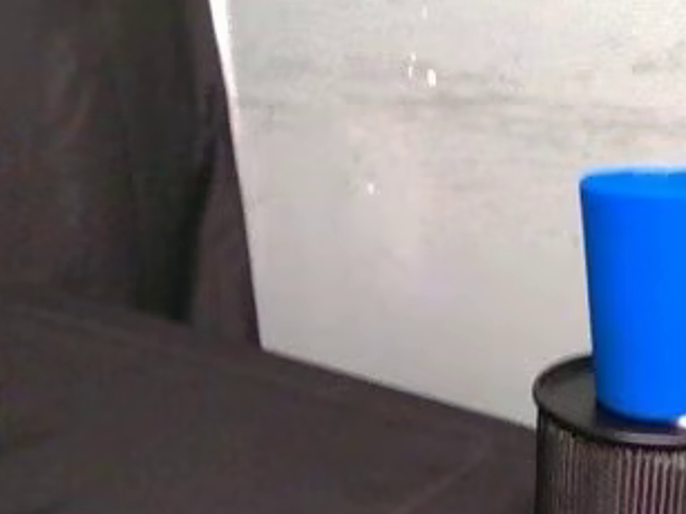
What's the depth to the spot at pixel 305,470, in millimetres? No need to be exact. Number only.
485
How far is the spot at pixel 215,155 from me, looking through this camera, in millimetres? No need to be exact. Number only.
1082
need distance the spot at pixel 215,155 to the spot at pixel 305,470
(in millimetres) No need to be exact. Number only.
655
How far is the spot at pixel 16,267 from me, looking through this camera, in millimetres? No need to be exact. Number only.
921
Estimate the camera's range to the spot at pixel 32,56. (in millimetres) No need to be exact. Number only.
904
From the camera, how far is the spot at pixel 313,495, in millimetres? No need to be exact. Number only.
456
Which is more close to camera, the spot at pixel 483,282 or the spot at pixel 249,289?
spot at pixel 483,282
